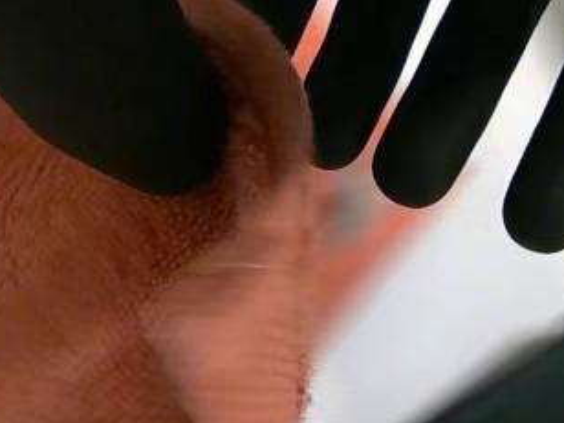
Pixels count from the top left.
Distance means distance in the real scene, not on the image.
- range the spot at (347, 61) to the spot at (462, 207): 28.2 centimeters.
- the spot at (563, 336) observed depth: 30.0 centimeters.
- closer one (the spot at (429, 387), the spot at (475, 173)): The spot at (429, 387).
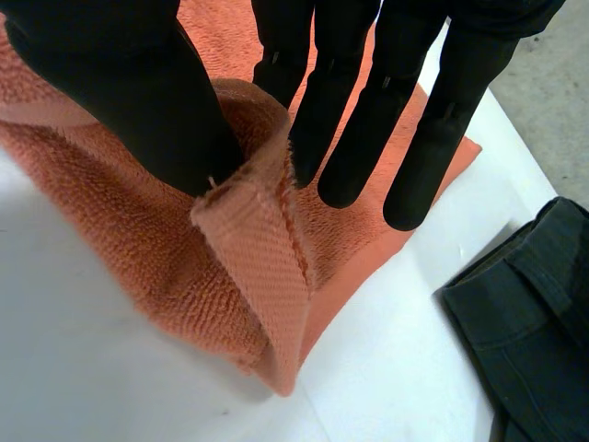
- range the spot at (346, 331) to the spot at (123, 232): 10.6 centimeters.
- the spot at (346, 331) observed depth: 16.8 centimeters.
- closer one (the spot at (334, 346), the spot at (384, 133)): The spot at (384, 133).
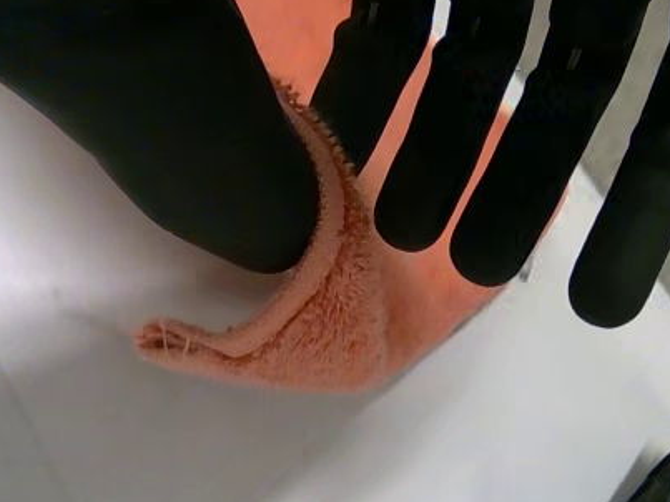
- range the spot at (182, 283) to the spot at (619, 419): 27.0 centimeters.
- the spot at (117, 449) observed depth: 17.7 centimeters.
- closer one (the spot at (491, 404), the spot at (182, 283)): The spot at (182, 283).
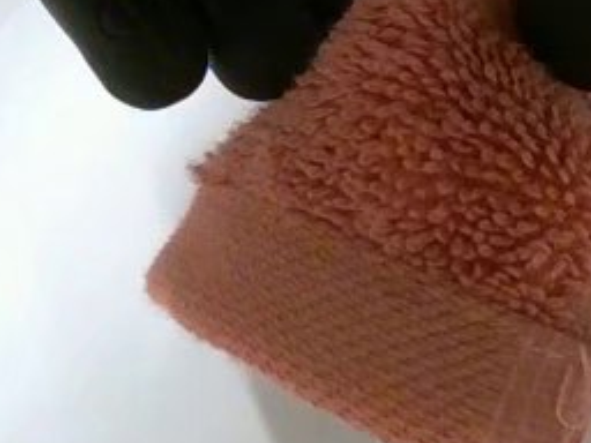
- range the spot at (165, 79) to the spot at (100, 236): 15.9 centimeters.
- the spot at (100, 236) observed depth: 27.3 centimeters.
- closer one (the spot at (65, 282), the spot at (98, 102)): The spot at (65, 282).
